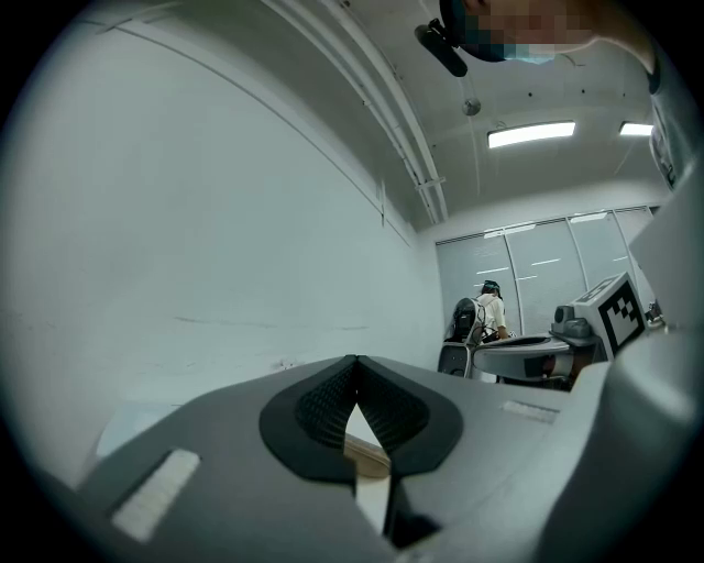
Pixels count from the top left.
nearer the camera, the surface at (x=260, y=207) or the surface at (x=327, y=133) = the surface at (x=260, y=207)
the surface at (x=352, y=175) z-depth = 119.5 centimetres
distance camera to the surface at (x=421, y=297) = 238.4 centimetres
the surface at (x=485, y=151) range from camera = 173.5 centimetres
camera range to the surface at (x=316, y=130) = 95.4 centimetres
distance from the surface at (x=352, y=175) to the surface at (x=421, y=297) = 192.1 centimetres
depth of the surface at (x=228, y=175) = 46.8 centimetres
